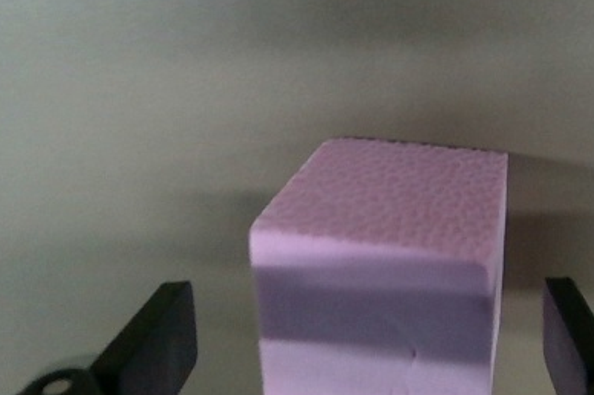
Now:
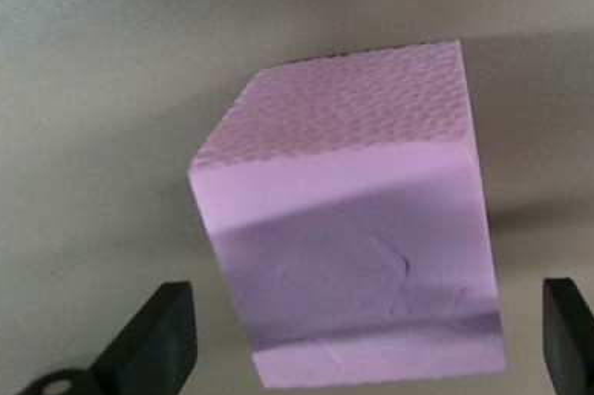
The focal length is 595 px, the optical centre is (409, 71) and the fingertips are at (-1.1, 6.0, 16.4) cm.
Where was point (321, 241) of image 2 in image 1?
[346, 315]
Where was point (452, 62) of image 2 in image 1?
[495, 177]
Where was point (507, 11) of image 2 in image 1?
[556, 138]
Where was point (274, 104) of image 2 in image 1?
[332, 181]
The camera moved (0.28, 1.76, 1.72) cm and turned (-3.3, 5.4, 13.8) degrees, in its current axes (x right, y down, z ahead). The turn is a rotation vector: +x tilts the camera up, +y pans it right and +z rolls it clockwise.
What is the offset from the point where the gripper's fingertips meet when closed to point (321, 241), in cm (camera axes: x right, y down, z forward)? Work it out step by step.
Match in image 1: (346, 315)
Lens distortion: small
With the camera's turn undone = (346, 315) rotated by (3.3, -5.4, -13.8) degrees = (347, 293)
Disparity in y = 293 - 241 = 52 px
Pixels from centre = 293 - 71 = 222 px
Depth = (focal length * move down - pixels from centre * move ahead) / disparity = (595 * 1.76 - 222 * 1.72) / 52 = (1047.2 - 381.84) / 52 = 665.36 / 52 = 12.8 cm
Right of the camera = (x - centre x) * depth / focal length = (321 - 409) * 12.8 / 595 = -1.9 cm
Down from the camera = (y - centre y) * depth / focal length = (241 - 71) * 12.8 / 595 = 3.7 cm
Offset = (right, down, depth) - fingertips = (-1.9, 3.7, 12.8) - (-1.1, 6.0, 16.4) = (-0.8, -2.3, -3.6) cm
Is that point where the fingertips would close? no
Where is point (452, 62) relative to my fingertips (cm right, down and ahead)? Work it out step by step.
Match in image 1: (495, 177)
Lens distortion: small
With the camera's turn undone = (495, 177) rotated by (3.3, -5.4, -13.8) degrees = (457, 125)
Disparity in y = 125 - 62 = 63 px
Pixels from centre = 125 - 71 = 54 px
Depth = (focal length * move down - pixels from centre * move ahead) / disparity = (595 * 1.76 - 54 * 1.72) / 63 = (1047.2 - 92.88) / 63 = 954.32 / 63 = 15.1 cm
Right of the camera = (x - centre x) * depth / focal length = (452 - 409) * 15.1 / 595 = 1.1 cm
Down from the camera = (y - centre y) * depth / focal length = (62 - 71) * 15.1 / 595 = -0.2 cm
Offset = (right, down, depth) - fingertips = (1.1, -0.2, 15.1) - (-1.1, 6.0, 16.4) = (2.2, -6.2, -1.3) cm
Is that point where the fingertips would close? no
